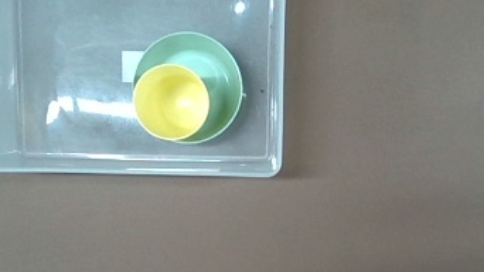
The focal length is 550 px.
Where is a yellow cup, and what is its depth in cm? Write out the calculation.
Pixel: (169, 94)
Edge pixels: (171, 64), (171, 140)
Apparent span = 140 - 64 = 76 px
Actual span ≈ 7.7 cm
Distance from the camera = focal length * actual span / apparent span = 550 * 7.7 / 76 = 55.7 cm
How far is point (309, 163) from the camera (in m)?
0.651
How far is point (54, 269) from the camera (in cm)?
66.0
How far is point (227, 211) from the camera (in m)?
0.656
